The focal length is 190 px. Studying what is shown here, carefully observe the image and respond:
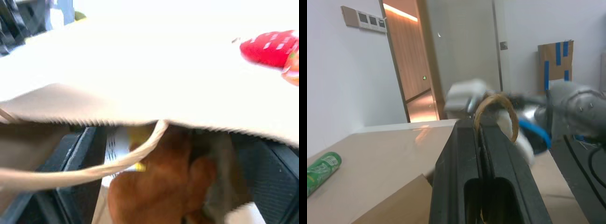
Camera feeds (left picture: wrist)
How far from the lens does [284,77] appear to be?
0.309 m

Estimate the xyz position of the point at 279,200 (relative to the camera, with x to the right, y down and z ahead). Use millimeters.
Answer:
(45, 30, 61)

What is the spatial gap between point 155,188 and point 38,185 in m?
0.070

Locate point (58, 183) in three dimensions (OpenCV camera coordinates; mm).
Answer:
(-26, 21, 54)

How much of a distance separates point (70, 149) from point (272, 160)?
0.071m

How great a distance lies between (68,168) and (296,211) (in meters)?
0.075

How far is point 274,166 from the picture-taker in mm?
63

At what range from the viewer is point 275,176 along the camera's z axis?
6.2 centimetres

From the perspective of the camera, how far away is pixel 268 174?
66 millimetres

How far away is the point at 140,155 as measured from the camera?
6.4 cm

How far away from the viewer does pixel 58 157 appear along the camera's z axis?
2.37 inches

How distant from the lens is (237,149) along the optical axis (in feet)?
0.266

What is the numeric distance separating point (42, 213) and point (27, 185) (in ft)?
0.033

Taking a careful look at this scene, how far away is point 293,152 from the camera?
6.2 cm

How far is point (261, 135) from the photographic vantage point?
0.228 ft

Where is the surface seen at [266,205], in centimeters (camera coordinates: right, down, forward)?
(4.4, 3.5, 6.7)
